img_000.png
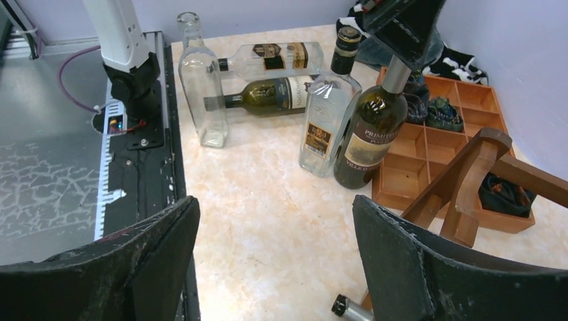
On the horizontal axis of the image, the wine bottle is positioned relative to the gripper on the right.
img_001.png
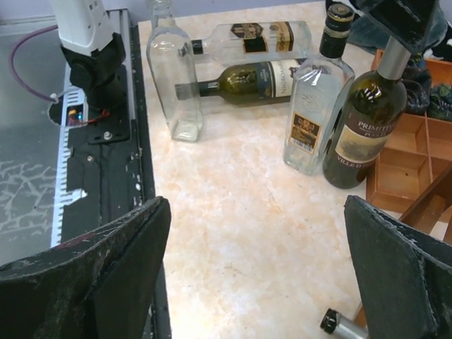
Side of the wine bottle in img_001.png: right.
